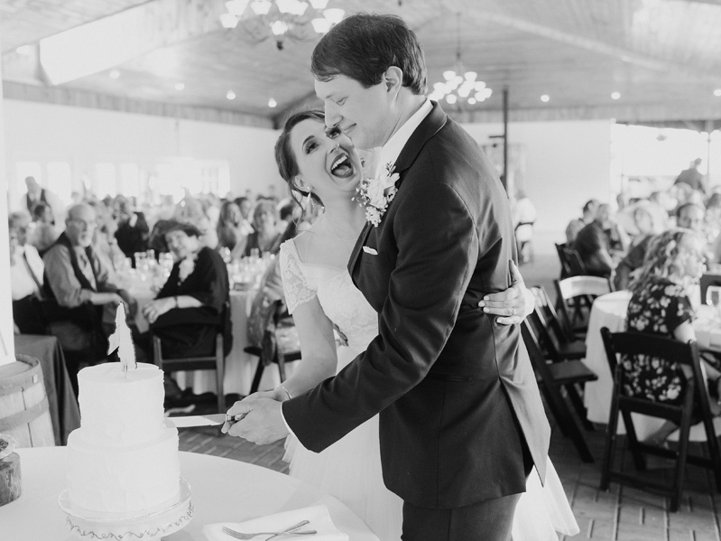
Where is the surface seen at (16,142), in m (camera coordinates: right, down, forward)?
(-5.91, -2.20, 13.06)

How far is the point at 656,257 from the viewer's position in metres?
3.93

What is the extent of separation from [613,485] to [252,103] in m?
16.2

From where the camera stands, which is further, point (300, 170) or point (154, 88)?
point (154, 88)

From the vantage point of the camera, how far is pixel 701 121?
1957 centimetres

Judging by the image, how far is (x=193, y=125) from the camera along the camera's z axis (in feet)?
59.0

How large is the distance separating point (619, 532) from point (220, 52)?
11898mm

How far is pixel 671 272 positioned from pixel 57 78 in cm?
1214

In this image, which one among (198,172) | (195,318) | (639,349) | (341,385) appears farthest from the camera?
(198,172)

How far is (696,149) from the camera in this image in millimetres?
19855

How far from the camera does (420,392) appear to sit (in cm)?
146

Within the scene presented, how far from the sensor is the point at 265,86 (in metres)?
17.0

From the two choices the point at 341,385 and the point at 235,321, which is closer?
the point at 341,385

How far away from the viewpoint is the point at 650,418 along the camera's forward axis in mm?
4159

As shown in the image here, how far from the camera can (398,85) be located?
1.40m

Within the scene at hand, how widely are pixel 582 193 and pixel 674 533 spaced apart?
1775 cm

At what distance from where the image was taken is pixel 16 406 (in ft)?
7.39

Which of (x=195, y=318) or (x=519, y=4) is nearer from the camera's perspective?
(x=195, y=318)

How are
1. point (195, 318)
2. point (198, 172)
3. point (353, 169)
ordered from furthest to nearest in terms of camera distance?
1. point (198, 172)
2. point (195, 318)
3. point (353, 169)

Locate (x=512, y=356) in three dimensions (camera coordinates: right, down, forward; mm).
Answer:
(293, 166, 1481)

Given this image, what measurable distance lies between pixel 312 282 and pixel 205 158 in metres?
17.1

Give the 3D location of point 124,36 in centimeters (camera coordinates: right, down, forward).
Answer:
(-383, -380, 1236)

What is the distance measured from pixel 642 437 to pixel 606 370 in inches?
18.8
